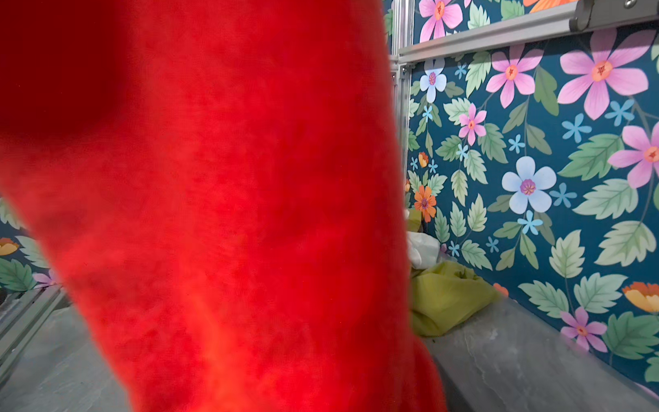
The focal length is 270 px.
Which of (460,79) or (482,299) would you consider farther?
(460,79)

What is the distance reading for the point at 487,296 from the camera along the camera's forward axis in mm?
404

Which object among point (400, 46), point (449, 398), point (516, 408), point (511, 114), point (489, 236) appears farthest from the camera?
point (400, 46)

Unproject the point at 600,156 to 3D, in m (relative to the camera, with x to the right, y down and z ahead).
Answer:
(0.355, -0.060, 0.328)

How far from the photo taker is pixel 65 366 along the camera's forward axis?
402 millimetres

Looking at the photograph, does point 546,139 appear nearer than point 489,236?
Yes

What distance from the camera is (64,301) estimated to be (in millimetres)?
532

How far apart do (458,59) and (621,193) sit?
1.122 ft

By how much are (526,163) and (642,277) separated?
7.92 inches

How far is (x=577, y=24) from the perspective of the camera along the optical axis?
285 millimetres

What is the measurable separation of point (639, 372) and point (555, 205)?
0.724 feet

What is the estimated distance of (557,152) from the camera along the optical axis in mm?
376

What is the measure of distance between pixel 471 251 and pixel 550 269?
0.156m

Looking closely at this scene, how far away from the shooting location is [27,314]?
1.655 feet

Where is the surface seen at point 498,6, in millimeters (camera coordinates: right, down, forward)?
(273, -303, 425)

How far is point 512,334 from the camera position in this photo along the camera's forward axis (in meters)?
0.378

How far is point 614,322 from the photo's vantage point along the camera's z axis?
1.083 feet

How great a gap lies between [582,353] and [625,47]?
1.206 feet

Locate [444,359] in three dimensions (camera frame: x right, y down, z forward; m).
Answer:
(0.157, 0.195, 0.354)

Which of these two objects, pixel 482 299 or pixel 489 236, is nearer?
pixel 482 299

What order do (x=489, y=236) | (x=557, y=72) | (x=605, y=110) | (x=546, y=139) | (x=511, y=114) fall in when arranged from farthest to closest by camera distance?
1. (x=489, y=236)
2. (x=511, y=114)
3. (x=546, y=139)
4. (x=557, y=72)
5. (x=605, y=110)

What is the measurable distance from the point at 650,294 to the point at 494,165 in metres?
0.264

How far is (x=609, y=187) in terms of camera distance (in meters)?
0.323
